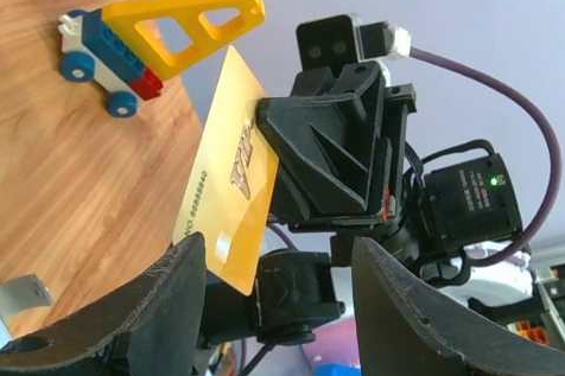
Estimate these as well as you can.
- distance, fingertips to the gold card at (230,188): 5.0 centimetres
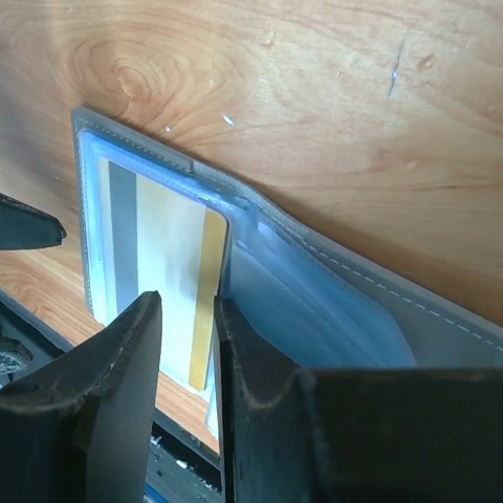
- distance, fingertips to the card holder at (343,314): 5.4 centimetres
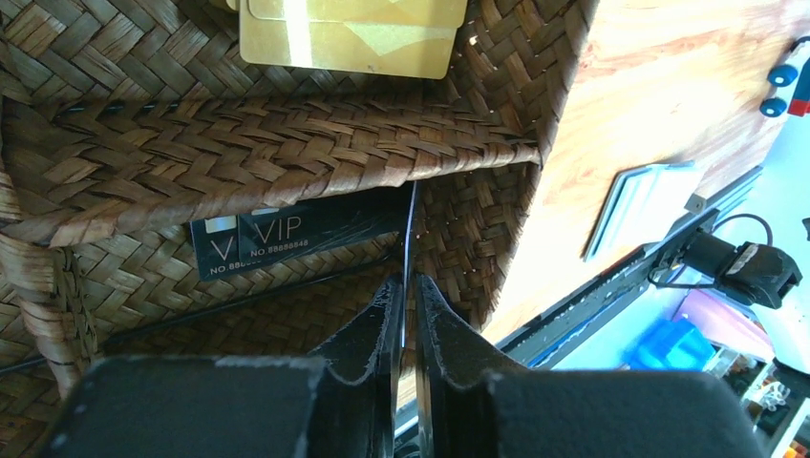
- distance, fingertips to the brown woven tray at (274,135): 6.7 centimetres
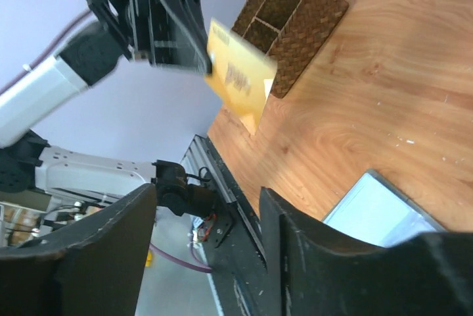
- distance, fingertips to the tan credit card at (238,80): 10.1 centimetres
